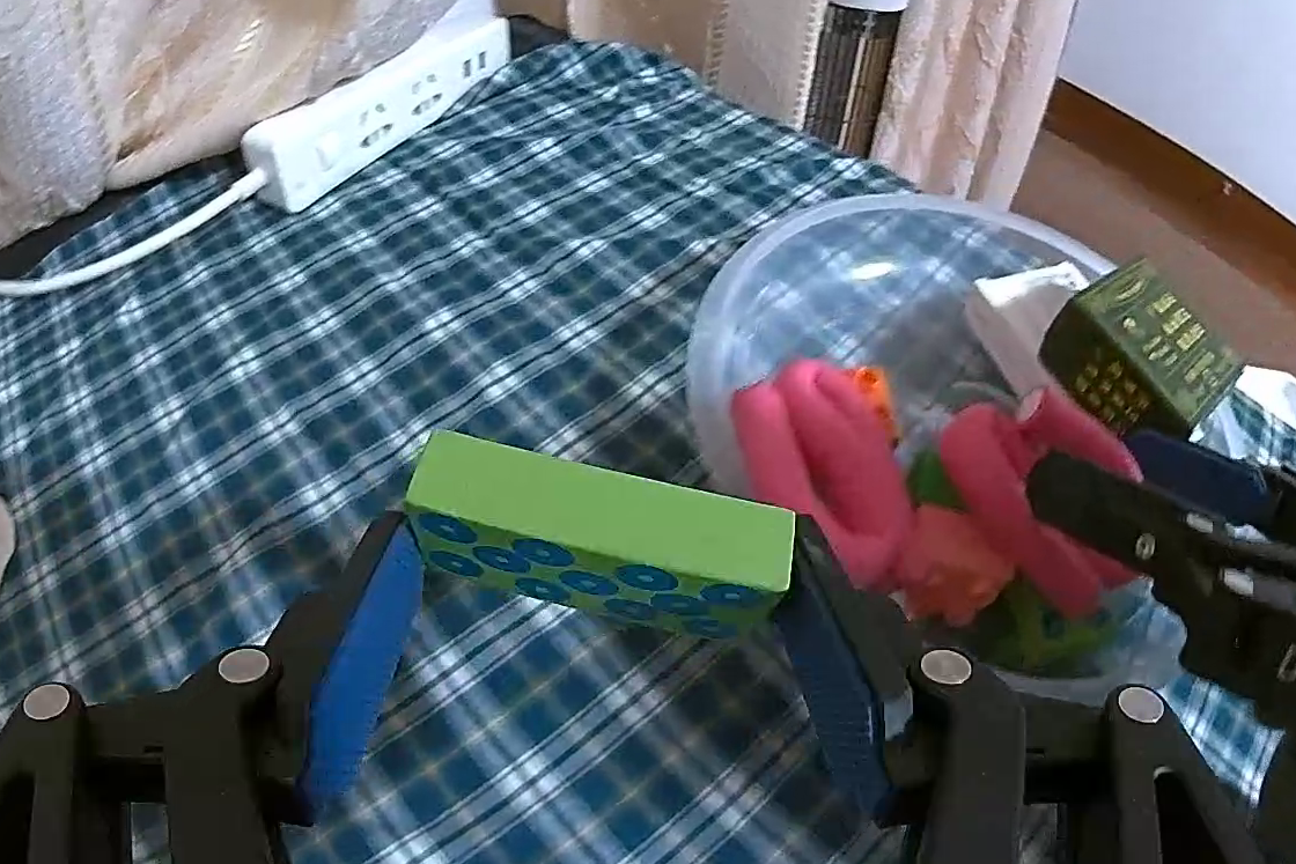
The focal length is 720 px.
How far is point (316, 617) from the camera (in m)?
0.084
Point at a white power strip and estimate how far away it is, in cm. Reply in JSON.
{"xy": [322, 141], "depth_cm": 33.9}
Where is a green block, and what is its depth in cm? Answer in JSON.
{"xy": [611, 544], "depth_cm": 10.3}
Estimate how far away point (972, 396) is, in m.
0.252
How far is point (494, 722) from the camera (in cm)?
17.5
